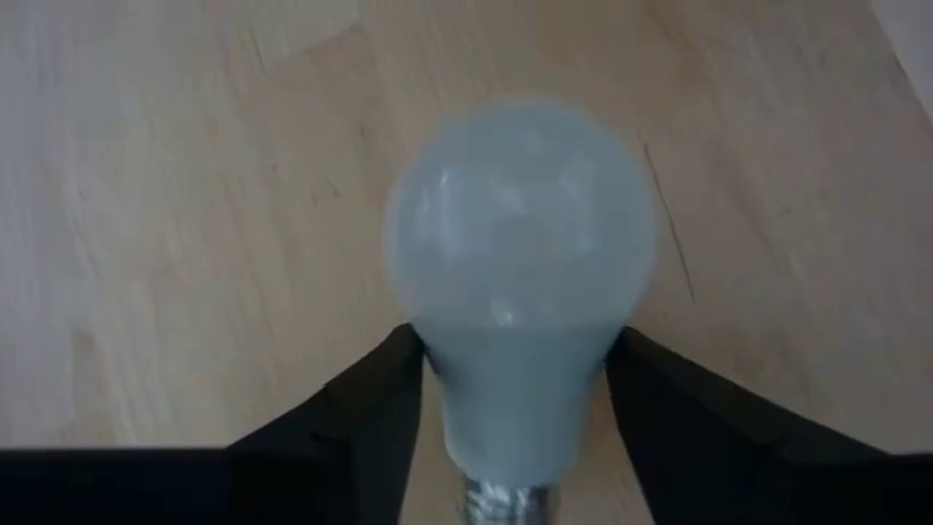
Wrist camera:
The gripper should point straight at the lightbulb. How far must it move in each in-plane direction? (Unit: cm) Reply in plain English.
Move the gripper 0.1 centimeters right and 2.9 centimeters up.
